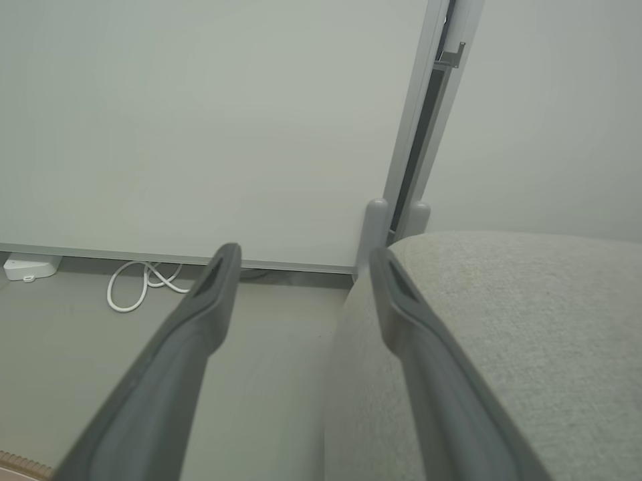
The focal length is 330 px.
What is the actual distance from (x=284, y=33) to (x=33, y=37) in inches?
14.41

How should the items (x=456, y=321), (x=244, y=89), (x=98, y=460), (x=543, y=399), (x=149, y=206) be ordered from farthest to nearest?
1. (x=149, y=206)
2. (x=244, y=89)
3. (x=456, y=321)
4. (x=543, y=399)
5. (x=98, y=460)

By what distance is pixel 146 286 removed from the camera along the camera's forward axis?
68.2cm

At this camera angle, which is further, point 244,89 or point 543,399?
point 244,89

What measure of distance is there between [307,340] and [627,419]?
1.685ft

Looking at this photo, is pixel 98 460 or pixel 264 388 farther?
pixel 264 388

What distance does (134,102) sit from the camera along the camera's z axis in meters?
0.49

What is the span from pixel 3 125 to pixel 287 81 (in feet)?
1.57

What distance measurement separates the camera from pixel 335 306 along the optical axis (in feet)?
2.31

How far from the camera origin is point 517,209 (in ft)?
2.08

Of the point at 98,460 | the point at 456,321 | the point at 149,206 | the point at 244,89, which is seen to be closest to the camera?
the point at 98,460

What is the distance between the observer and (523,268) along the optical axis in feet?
0.85

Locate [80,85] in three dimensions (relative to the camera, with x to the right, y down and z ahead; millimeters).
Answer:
(-370, -240, 475)

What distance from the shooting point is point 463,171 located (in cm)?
58.7

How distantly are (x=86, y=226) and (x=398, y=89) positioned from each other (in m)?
0.62

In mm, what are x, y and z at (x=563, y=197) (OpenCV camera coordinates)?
(457, -82, 622)

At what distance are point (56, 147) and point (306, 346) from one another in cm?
55.9

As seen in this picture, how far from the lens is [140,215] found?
603 mm

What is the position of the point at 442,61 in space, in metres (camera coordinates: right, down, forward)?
(0.182, -0.270, 0.491)

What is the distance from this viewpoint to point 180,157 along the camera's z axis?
548 millimetres

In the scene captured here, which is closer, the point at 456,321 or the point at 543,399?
the point at 543,399

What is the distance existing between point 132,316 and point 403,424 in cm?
59.5

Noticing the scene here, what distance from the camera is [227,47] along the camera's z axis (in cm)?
46.2
